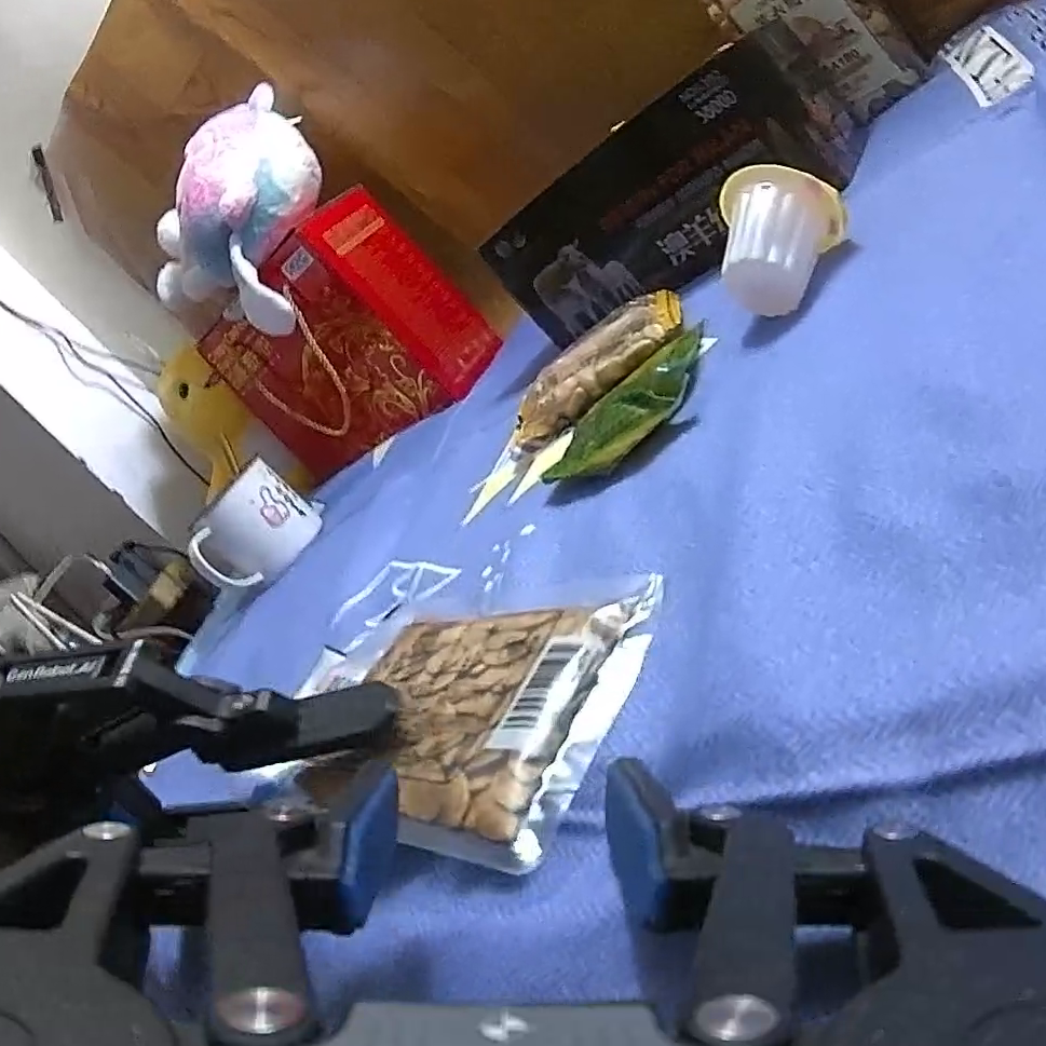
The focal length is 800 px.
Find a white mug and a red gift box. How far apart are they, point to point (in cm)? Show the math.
White mug: pixel (258, 527), depth ~ 63.8 cm
Red gift box: pixel (384, 347), depth ~ 62.1 cm
Offset in the image plane ~ 17.9 cm
Depth offset = 63.8 - 62.1 = 1.7 cm
Distance = sqrt(offset in the image plane**2 + depth offset**2) = sqrt(17.9**2 + 1.7**2) = 18.0 cm
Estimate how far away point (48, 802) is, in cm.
21.1
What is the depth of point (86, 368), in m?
0.925
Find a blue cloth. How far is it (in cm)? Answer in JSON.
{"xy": [1014, 542], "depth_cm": 11.8}
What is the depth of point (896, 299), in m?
0.200
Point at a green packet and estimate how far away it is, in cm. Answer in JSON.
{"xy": [654, 391], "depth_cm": 26.2}
